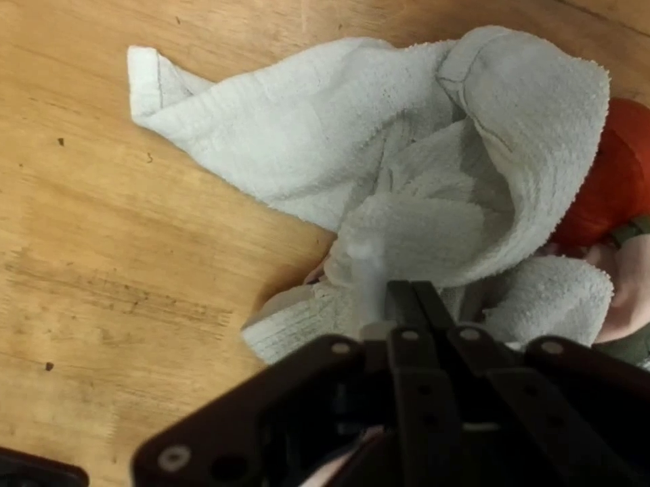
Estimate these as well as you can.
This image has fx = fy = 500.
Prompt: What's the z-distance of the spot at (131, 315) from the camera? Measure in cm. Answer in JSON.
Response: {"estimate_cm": 31.3}

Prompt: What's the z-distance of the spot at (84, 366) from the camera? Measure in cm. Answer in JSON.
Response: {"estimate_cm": 32.1}

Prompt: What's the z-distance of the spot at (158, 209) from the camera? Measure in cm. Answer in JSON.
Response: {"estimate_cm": 29.7}

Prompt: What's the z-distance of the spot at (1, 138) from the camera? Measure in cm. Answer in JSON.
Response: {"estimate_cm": 28.4}

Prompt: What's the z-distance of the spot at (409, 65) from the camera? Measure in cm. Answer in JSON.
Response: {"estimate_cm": 25.4}

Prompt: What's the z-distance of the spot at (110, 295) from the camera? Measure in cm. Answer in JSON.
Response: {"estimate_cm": 31.0}

